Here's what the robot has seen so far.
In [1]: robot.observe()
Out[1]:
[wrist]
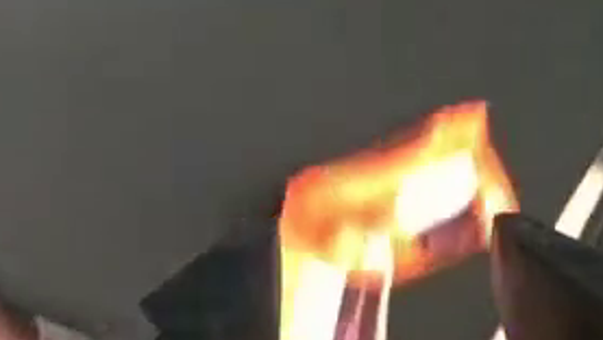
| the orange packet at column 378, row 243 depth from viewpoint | 9 inches. |
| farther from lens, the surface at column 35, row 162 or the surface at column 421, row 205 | The surface at column 421, row 205. |
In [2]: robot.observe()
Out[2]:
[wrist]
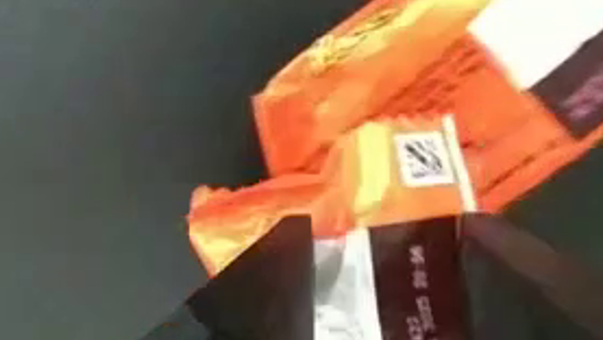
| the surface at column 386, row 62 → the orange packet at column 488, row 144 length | 1 inch. |
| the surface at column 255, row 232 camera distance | 4 inches. |
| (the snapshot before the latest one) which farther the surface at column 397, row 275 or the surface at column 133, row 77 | The surface at column 397, row 275. |
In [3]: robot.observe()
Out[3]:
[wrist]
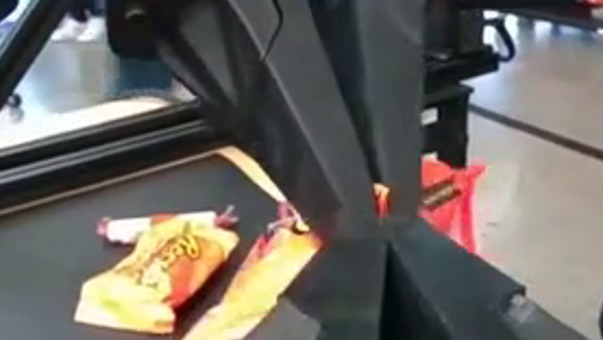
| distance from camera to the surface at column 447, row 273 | 3 inches. |
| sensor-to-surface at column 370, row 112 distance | 5 inches. |
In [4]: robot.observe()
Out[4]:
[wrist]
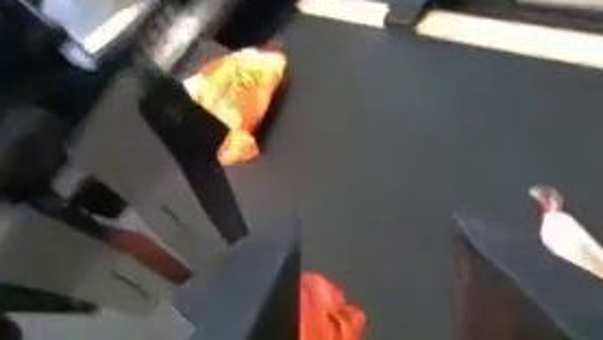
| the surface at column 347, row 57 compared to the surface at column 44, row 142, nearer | The surface at column 44, row 142. |
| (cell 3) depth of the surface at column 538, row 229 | 79 inches. |
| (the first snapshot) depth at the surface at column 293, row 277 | 9 inches. |
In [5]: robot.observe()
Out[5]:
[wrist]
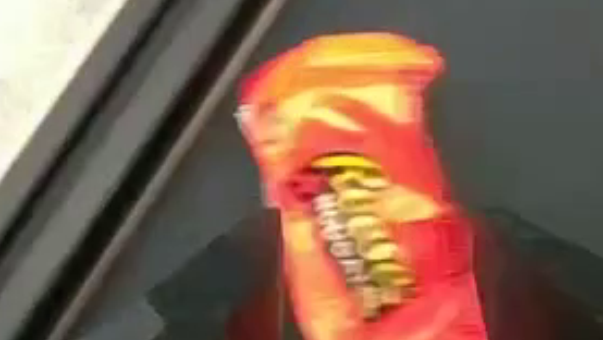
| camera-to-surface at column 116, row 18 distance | 5 inches. |
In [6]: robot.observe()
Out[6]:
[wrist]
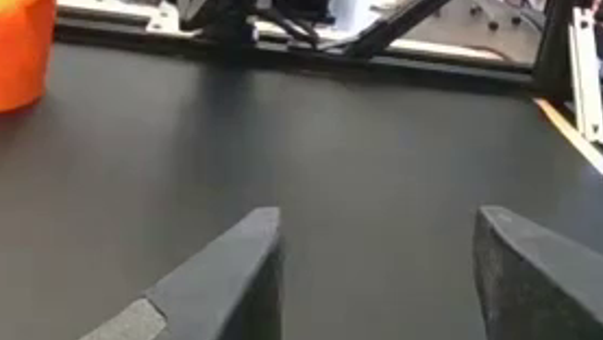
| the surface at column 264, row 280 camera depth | 3 inches. |
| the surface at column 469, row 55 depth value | 32 inches. |
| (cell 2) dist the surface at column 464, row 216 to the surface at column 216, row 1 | 2 inches. |
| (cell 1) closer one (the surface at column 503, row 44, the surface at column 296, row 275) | The surface at column 296, row 275. |
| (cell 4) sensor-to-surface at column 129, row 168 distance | 7 inches. |
